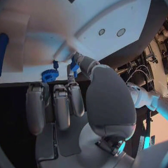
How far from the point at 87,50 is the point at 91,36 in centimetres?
4.2

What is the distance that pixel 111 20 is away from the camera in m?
0.063

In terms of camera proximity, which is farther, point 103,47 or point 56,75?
point 56,75

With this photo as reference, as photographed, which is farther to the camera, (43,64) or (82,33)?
(43,64)

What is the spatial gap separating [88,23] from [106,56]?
15.4 cm

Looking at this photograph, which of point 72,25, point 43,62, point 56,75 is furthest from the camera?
point 56,75

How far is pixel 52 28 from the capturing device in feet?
0.193

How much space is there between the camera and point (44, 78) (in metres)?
0.173

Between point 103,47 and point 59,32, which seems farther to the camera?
point 103,47

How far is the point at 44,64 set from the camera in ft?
0.423

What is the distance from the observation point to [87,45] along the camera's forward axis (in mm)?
113

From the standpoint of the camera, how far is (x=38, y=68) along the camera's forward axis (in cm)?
12.8

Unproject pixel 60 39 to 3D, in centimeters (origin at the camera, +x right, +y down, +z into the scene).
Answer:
(-4.1, -6.0, 8.3)

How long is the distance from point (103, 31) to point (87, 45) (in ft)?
0.139

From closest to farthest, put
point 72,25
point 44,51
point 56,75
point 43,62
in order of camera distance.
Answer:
1. point 72,25
2. point 44,51
3. point 43,62
4. point 56,75

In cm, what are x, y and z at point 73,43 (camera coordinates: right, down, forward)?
(-2.0, -6.1, 9.8)

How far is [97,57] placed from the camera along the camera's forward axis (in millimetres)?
185

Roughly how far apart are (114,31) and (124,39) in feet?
0.193

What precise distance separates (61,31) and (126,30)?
0.442 ft

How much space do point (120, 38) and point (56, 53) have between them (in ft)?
0.507

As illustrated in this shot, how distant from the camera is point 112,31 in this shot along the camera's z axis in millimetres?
86

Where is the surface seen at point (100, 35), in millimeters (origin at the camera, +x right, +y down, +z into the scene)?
(33, -74, 92)

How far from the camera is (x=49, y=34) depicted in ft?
0.215
